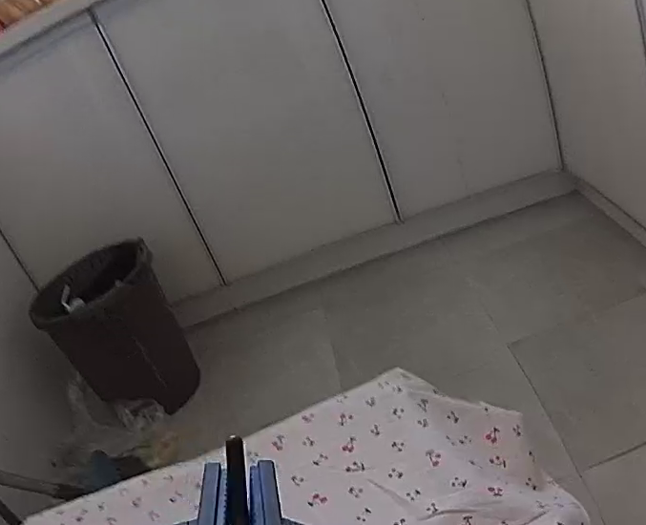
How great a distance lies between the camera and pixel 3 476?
643 mm

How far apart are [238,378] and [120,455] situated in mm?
285

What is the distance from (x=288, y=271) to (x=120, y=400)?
0.46 meters

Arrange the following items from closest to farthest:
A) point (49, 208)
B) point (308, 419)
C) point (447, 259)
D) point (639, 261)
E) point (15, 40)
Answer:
point (308, 419) → point (15, 40) → point (639, 261) → point (49, 208) → point (447, 259)

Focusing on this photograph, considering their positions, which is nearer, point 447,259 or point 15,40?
point 15,40

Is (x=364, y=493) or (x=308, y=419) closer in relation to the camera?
(x=364, y=493)

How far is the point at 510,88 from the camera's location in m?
1.15

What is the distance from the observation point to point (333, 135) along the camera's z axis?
3.783 feet

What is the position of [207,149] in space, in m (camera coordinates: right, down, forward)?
(-0.221, -0.225, 1.127)

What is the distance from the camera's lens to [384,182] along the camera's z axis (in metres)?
1.22

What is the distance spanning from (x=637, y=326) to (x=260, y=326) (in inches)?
30.14

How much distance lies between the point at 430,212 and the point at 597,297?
416 mm

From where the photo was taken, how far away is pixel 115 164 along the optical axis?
3.645 ft

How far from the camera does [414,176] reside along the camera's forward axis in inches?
48.08

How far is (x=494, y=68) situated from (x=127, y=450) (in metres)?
1.02

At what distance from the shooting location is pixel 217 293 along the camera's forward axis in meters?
1.28

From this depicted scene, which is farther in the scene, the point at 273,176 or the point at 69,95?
the point at 273,176

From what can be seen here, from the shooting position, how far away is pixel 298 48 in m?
1.06

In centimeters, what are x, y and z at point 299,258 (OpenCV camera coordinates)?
(-5.1, -0.9, 127.6)

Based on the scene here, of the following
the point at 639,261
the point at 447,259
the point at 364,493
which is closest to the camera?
the point at 364,493

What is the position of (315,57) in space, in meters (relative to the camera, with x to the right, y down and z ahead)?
(-0.006, -0.390, 1.075)

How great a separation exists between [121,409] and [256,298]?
16.38 inches

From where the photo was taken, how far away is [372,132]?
3.812 feet
